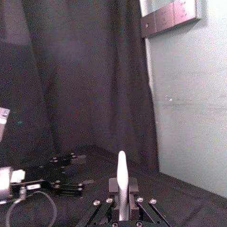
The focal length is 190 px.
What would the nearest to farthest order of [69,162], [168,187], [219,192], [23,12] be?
[69,162], [168,187], [23,12], [219,192]

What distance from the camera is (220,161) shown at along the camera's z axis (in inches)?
28.00

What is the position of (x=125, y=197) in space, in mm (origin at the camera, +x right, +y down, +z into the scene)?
(9, 65, 144)

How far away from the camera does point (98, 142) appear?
0.901 metres

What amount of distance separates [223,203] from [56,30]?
0.785 m

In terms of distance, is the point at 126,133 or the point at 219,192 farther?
the point at 126,133

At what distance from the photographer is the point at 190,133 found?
2.586ft

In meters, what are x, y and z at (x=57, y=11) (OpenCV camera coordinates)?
(-0.224, -0.409, 0.734)

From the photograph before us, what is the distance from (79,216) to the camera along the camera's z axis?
40.7 cm

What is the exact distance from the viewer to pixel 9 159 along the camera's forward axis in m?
0.735

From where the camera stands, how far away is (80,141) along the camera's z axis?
2.850ft

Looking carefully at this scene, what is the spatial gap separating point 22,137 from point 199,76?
741mm

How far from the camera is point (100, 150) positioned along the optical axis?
81.5 centimetres

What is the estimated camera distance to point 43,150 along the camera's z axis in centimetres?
79.9

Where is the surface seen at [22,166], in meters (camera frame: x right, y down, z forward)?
(-0.365, 0.213, 0.739)

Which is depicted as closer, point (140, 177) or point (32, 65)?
point (140, 177)

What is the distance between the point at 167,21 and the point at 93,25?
30.8 cm

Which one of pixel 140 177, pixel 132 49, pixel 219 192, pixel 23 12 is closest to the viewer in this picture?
pixel 140 177

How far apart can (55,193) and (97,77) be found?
0.593m

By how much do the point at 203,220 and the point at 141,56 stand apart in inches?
27.07

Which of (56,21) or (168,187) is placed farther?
(56,21)

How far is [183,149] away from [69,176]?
0.509 m

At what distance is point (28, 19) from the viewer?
0.692 meters
